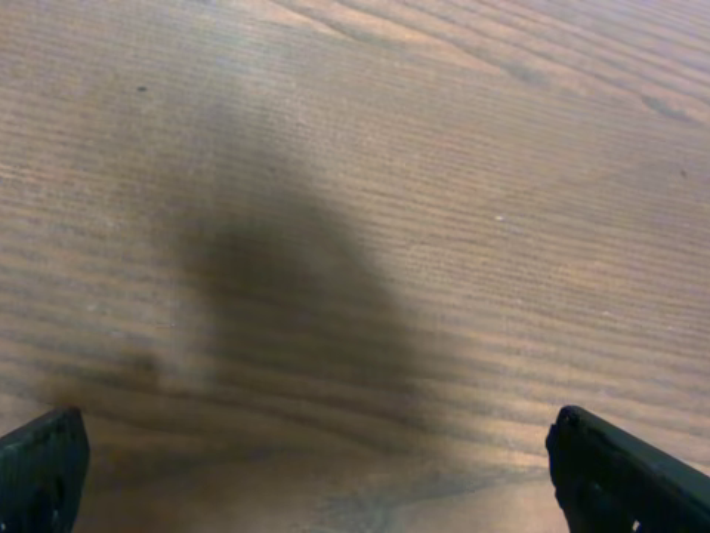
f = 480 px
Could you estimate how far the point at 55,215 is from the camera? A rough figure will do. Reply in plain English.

Looking through the camera, the point at 55,215 is about 16 cm away.

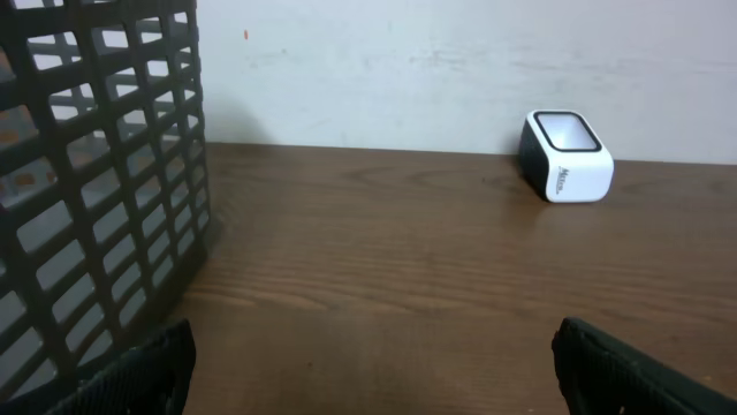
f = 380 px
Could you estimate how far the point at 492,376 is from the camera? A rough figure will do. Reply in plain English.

Looking through the camera, the point at 492,376 is about 27 cm away.

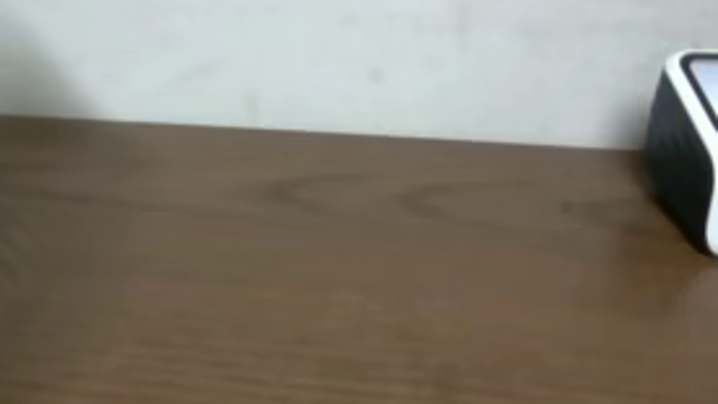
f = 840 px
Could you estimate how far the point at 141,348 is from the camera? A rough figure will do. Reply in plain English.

Looking through the camera, the point at 141,348 is about 38 cm away.

